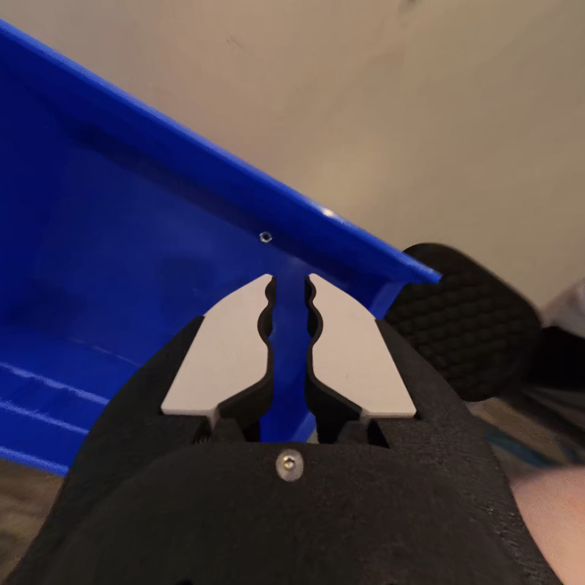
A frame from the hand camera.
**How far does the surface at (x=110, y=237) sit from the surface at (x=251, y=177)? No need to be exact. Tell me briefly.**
The vector from the surface at (x=251, y=177) to the surface at (x=110, y=237) has a length of 16cm.

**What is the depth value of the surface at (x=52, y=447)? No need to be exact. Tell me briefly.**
Seen from the camera, the surface at (x=52, y=447) lies at a depth of 16cm.

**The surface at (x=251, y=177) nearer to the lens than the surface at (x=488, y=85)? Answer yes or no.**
Yes.

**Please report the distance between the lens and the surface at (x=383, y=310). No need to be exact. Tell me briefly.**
The camera sees the surface at (x=383, y=310) at a depth of 20cm.

